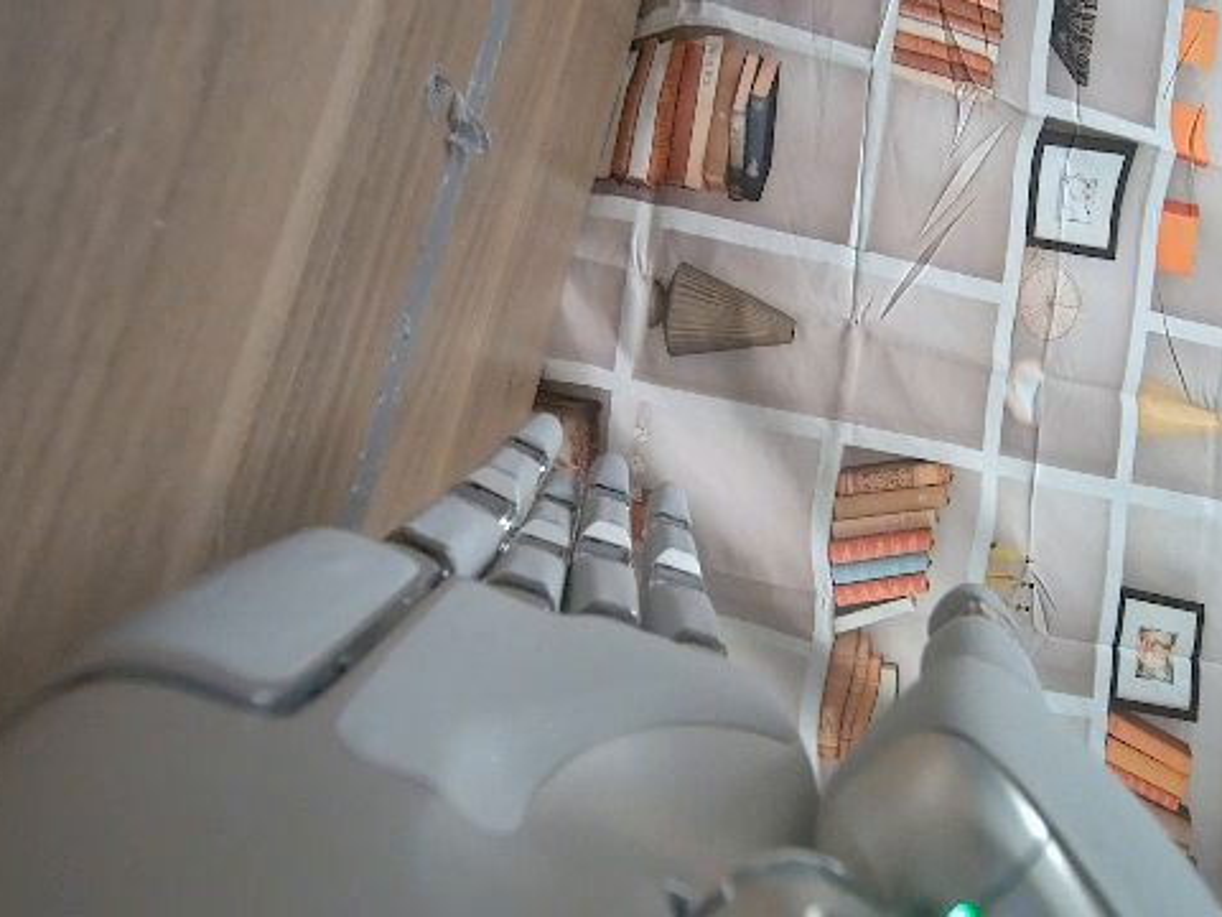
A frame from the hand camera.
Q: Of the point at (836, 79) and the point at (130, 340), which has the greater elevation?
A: the point at (836, 79)
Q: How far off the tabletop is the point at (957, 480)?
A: 0.392 m
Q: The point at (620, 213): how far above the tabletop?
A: 0.030 m
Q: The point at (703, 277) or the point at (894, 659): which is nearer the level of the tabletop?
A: the point at (703, 277)
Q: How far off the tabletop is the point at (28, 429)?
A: 0.000 m
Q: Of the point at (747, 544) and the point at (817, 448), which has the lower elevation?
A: the point at (747, 544)
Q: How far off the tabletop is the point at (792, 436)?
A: 0.230 m
